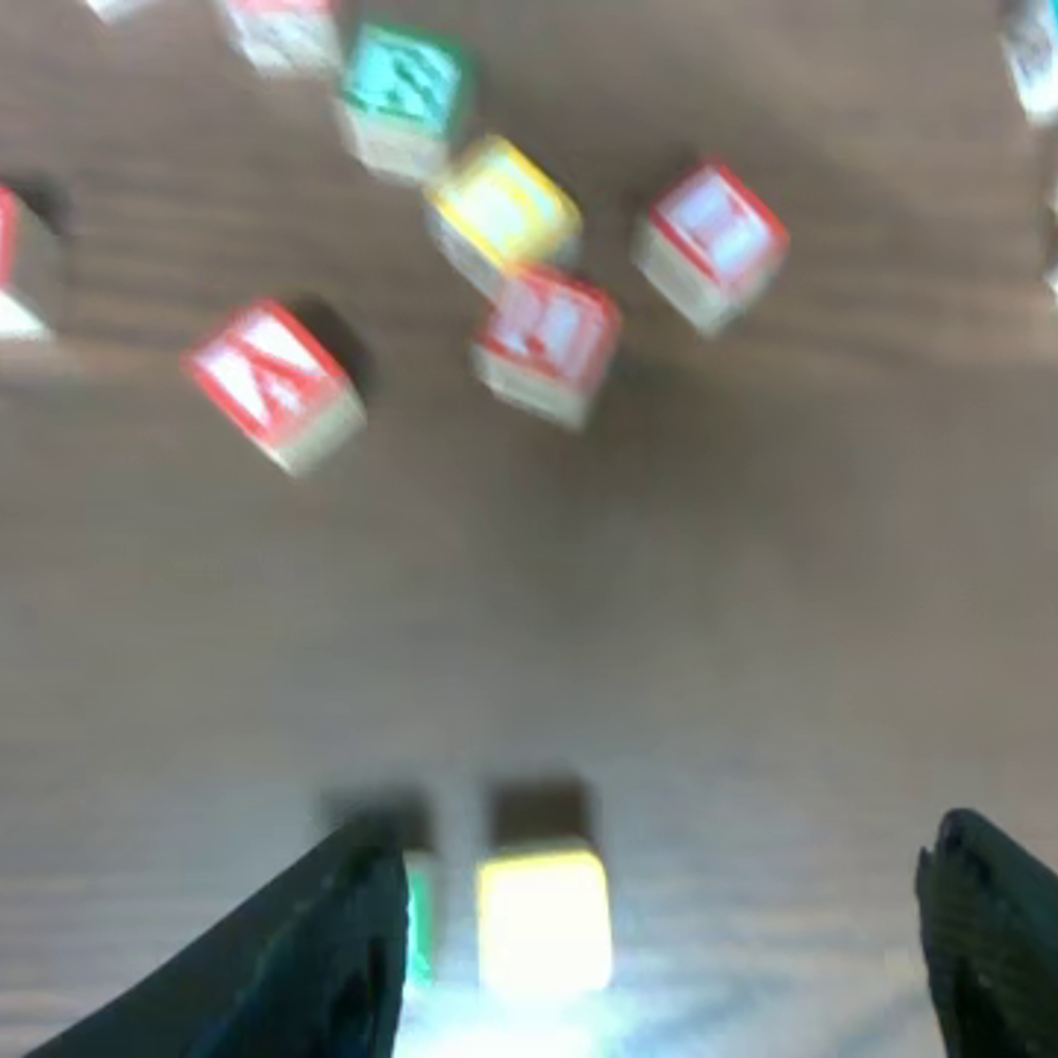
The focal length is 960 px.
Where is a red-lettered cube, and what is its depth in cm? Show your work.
Location: (712, 236)
Opposite edges: (664, 293), (757, 200)
Size in the image = sqrt((757 - 664)^2 + (293 - 200)^2) = 132 px
Real size ≈ 3.9 cm
Distance from the camera = focal length * real size / size in the image = 960 * 3.9 / 132 = 28.4 cm
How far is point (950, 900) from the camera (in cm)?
8.3
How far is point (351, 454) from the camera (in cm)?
28.2
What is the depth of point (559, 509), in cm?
28.8
